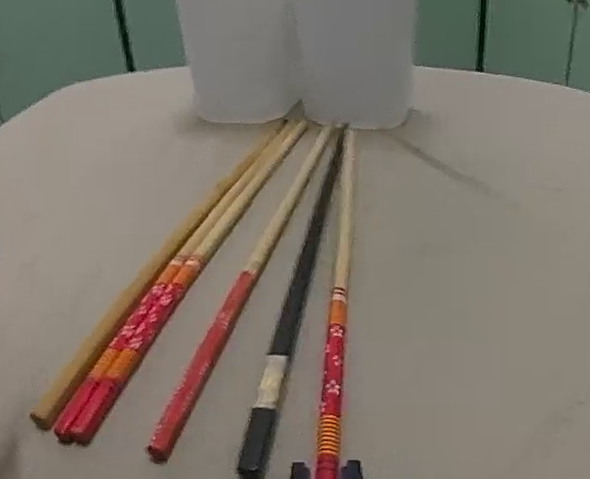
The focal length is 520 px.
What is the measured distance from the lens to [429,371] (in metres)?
0.15

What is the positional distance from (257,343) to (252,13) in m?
0.21

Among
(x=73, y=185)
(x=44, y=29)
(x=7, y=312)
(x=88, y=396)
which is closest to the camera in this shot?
(x=88, y=396)

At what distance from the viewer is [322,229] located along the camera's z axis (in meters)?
0.22

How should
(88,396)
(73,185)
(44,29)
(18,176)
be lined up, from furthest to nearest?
(44,29) > (18,176) > (73,185) > (88,396)

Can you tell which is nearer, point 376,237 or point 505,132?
point 376,237

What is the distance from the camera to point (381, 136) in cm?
30.2

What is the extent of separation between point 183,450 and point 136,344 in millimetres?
45

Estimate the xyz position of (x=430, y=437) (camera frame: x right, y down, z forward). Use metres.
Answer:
(0.036, 0.052, 0.127)

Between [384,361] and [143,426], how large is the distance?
0.07 m

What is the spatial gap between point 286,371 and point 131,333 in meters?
0.06

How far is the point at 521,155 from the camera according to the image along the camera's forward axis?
27.5 cm

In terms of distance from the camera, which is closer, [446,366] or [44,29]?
[446,366]

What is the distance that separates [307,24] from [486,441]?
0.25 meters

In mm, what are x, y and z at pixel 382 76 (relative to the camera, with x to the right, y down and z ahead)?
(50, -98, 295)

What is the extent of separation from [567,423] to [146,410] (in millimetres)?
123

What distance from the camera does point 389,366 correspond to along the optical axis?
0.15m

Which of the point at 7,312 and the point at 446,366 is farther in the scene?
the point at 7,312

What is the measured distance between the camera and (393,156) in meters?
0.28

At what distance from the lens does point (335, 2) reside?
0.899 feet

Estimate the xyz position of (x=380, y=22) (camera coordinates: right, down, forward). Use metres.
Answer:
(0.046, -0.125, 0.275)

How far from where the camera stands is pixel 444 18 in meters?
1.88

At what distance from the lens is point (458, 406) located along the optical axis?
0.441 feet
